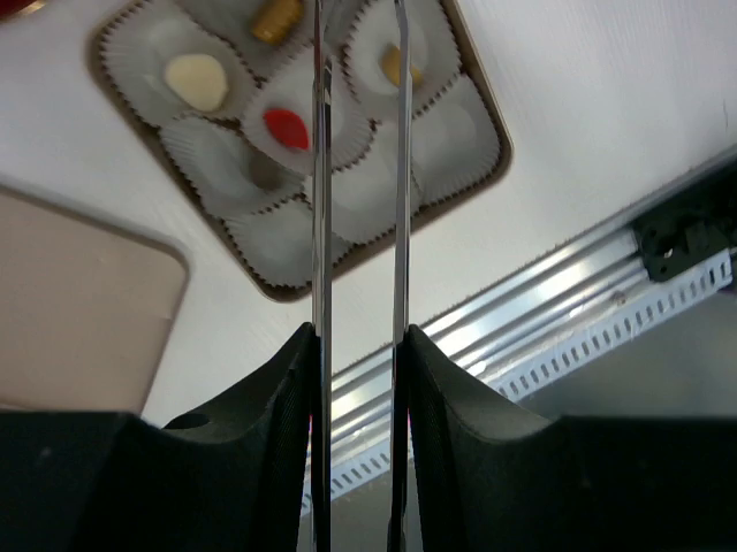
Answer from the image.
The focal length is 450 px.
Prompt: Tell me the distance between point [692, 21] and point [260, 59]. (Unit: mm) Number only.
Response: 296

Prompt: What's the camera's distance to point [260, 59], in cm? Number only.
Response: 26.3

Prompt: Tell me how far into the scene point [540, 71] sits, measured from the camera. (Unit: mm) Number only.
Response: 310

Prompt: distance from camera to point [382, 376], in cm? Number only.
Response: 40.3

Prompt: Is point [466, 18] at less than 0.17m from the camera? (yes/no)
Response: no

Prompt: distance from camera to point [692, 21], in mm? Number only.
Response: 311

